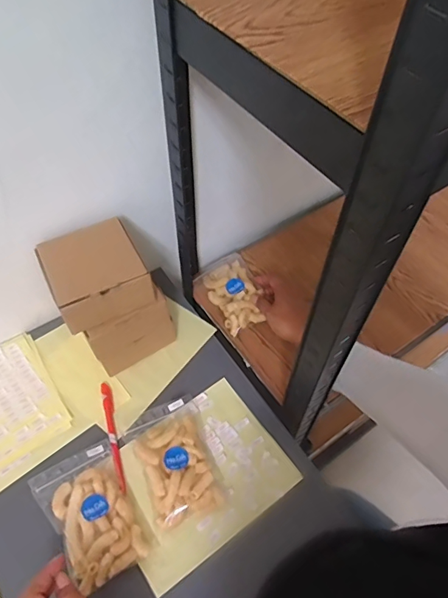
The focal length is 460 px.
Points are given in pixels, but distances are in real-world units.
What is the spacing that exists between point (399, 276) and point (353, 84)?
0.510m

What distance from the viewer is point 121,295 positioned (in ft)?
1.717

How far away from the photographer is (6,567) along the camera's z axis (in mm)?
499

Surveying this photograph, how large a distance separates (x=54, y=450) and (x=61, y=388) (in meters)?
0.084

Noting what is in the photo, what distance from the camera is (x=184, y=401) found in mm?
594

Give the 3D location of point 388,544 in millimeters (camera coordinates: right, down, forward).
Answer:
(99, 147, 276)

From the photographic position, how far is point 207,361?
625 millimetres

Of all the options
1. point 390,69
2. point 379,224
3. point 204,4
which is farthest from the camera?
point 204,4

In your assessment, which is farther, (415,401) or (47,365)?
(47,365)

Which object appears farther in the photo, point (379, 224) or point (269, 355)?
point (269, 355)

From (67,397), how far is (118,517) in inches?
6.88

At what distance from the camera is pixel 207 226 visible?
73.7 centimetres

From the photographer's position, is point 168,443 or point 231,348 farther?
point 231,348

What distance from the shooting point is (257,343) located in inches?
26.91

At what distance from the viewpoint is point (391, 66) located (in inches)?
9.28

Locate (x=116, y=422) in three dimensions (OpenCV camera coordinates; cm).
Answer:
(-13.7, 15.7, 58.8)

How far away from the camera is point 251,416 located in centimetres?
58.7

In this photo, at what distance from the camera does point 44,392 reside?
0.616 metres

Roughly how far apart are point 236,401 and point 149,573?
0.216 metres

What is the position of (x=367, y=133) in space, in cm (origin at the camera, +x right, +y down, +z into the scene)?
(8.5, -9.8, 27.2)

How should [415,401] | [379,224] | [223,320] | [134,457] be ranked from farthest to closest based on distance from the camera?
1. [223,320]
2. [134,457]
3. [415,401]
4. [379,224]

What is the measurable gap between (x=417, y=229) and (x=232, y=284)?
345 millimetres

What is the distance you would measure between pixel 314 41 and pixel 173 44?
0.473 feet
